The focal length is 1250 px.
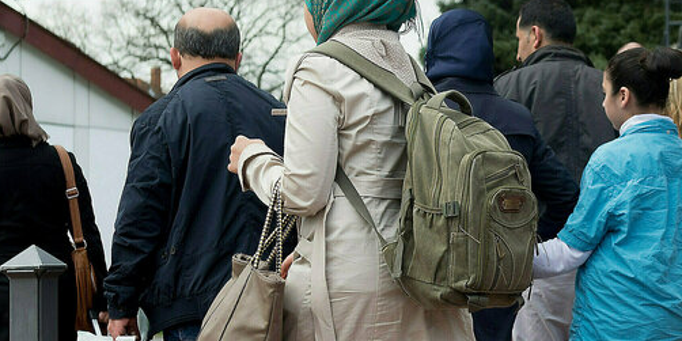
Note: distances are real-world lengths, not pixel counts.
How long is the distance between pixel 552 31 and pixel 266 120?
1.90 metres

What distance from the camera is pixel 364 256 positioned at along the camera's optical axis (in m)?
3.24

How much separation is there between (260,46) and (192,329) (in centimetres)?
3927

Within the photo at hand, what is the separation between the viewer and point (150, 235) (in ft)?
14.4

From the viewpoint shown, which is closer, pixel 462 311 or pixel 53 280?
pixel 462 311

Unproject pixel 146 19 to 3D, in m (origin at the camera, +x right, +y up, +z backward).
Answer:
(-6.75, 5.22, -43.25)

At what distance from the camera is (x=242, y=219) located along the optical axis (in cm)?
440

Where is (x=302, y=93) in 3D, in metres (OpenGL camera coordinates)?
(-0.10, 0.20, -3.31)

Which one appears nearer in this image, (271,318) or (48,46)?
(271,318)

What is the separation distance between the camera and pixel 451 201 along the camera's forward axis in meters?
3.05

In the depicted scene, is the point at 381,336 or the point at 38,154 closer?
the point at 381,336

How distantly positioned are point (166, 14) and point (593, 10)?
47.2 feet

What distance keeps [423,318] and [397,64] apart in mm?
699

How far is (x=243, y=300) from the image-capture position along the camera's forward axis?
10.5 feet

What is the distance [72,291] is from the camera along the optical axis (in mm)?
5509

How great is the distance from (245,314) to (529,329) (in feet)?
7.76

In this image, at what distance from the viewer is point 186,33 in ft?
15.6

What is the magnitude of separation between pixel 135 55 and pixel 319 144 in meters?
40.6

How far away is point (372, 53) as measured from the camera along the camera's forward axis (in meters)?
3.40

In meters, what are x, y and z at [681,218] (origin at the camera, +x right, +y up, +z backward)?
(1.22, -0.17, -4.53)

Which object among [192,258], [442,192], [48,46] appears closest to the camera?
[442,192]

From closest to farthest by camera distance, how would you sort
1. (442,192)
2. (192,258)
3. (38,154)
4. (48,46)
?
(442,192)
(192,258)
(38,154)
(48,46)

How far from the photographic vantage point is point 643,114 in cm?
472
